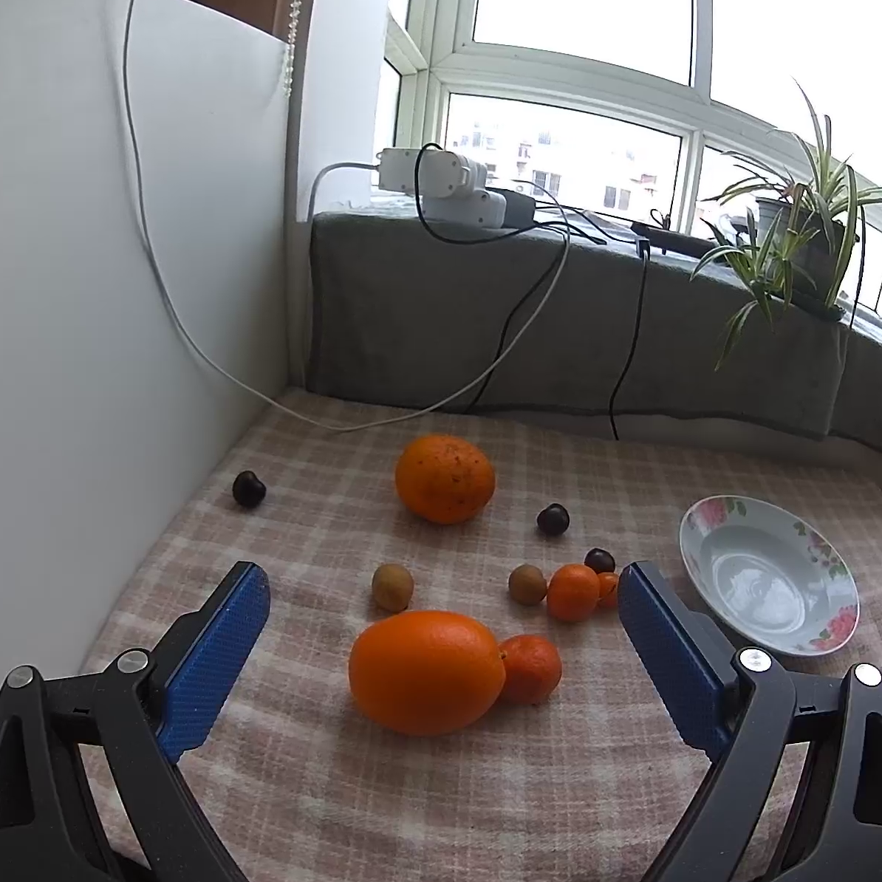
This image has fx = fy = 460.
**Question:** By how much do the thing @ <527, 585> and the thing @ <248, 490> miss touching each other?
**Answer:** around 0.20 m

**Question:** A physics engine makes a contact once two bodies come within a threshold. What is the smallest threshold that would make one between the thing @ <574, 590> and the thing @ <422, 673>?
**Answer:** around 0.08 m

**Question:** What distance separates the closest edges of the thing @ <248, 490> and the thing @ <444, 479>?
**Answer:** around 0.11 m

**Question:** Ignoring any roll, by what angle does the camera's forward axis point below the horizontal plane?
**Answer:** around 32°

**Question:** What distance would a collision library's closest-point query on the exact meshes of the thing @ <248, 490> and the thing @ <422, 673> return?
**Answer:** around 0.18 m

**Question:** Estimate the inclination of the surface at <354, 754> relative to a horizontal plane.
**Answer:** around 0°

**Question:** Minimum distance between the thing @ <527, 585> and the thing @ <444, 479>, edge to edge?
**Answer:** around 0.06 m

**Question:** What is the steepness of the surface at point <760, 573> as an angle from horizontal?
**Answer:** around 3°

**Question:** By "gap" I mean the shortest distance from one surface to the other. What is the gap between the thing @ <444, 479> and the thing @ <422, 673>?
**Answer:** around 0.12 m

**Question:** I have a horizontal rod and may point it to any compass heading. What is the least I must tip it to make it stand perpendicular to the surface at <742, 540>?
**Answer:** around 65°

